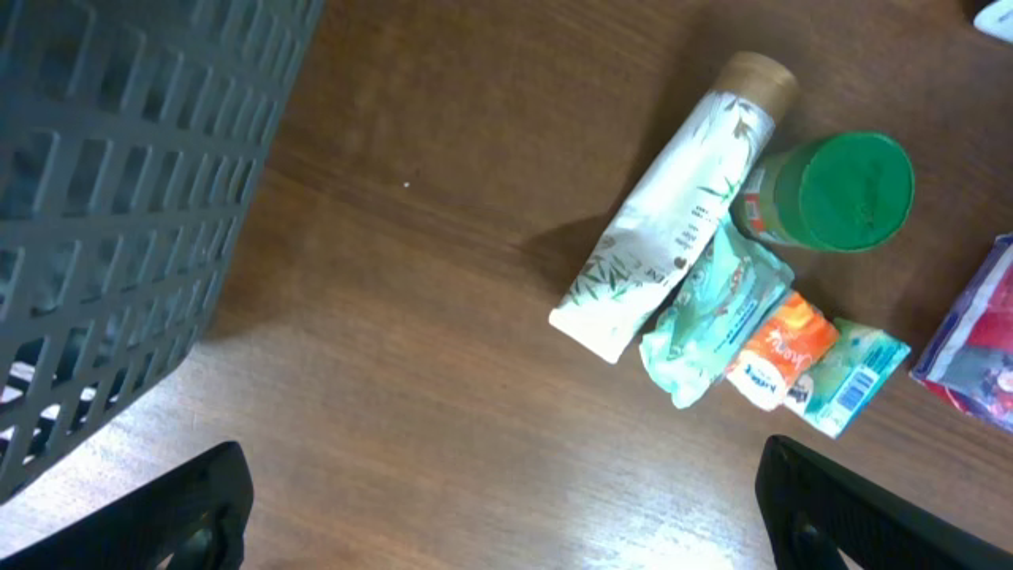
Operator: How long do you think the blue-green packet at [834, 388] is (inches)? Digits only.
Robot: 3
Operator: is the lid at [857, 192] thinner than 1.2 in across
True or false?
Robot: False.
